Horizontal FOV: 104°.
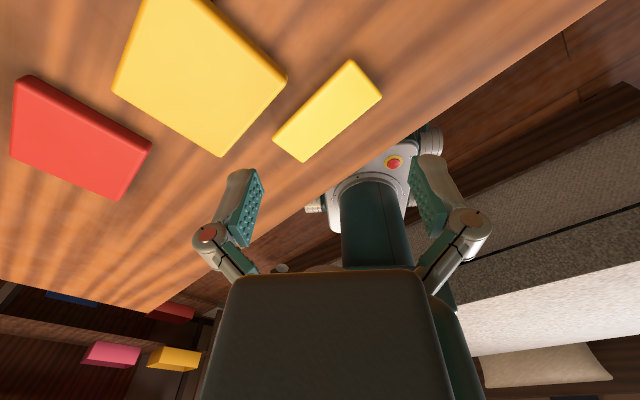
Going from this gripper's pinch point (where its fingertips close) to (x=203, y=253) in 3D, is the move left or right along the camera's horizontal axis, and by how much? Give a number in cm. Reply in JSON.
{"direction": "left", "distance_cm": 4.7}

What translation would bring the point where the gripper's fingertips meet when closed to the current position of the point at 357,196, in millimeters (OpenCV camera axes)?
(93, 3, 545)

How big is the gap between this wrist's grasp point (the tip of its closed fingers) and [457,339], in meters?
0.083

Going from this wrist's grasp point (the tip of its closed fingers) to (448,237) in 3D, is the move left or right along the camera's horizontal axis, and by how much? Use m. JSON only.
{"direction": "right", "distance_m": 0.035}

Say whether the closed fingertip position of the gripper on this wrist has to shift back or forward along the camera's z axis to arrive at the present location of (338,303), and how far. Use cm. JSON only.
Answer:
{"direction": "back", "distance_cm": 8.3}

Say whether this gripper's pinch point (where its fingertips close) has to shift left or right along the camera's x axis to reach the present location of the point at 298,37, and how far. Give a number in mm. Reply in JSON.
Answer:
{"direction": "left", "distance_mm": 25}

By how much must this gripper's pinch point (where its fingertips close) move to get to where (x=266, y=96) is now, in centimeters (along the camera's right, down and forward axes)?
(-5.8, -8.8, 12.4)

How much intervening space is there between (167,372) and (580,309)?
332.4 centimetres

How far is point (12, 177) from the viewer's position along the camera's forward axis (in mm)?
359

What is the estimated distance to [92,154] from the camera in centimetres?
29.9

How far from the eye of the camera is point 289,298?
0.038m

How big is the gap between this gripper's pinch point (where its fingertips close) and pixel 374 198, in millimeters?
541

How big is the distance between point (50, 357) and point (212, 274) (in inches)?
56.90

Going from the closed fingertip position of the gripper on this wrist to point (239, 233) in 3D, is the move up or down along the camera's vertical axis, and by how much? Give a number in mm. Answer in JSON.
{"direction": "down", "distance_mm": 26}

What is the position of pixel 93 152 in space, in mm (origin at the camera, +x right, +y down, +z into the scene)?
(-267, -56, 297)

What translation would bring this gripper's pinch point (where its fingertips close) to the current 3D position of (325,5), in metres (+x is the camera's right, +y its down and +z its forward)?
(-0.002, -0.149, 0.089)

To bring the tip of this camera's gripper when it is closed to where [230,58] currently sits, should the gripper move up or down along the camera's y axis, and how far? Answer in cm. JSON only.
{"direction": "up", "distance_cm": 11.1}

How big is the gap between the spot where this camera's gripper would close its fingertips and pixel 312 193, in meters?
0.257

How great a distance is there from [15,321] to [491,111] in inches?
120.32

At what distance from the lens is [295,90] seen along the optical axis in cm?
26.1
